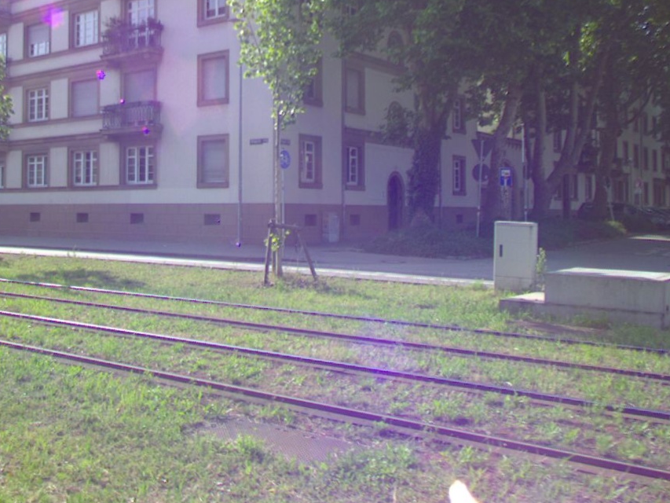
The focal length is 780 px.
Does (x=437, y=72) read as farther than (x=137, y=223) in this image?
No

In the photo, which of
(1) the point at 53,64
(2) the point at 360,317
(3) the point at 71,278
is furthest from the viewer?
(1) the point at 53,64

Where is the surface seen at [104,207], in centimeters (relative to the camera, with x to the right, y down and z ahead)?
(-1014, -181, 3352)

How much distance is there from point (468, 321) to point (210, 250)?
18.2 meters

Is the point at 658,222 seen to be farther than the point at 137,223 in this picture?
Yes

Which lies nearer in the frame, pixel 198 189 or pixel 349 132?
pixel 198 189

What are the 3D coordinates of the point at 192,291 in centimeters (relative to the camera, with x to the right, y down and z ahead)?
(-259, 71, 1419)

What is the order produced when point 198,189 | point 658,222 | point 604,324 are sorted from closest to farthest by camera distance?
point 604,324, point 198,189, point 658,222

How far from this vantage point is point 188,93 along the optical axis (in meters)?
30.7

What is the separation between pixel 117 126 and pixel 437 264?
1644 cm

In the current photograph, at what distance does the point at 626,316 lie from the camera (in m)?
10.8

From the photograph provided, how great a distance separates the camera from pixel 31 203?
3631 centimetres

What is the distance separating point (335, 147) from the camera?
106ft

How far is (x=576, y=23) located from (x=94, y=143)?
1986 centimetres

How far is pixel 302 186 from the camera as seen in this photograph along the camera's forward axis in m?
30.2

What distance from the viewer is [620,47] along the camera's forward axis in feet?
144

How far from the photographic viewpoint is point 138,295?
1315cm

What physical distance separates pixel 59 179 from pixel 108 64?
6.36 meters

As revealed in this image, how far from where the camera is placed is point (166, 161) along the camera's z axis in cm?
3142

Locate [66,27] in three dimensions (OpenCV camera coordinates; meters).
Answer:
(-12.47, -10.12, 34.55)

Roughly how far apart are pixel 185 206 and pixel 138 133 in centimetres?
360

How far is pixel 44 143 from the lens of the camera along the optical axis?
3559 cm

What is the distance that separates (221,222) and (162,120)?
16.9 ft
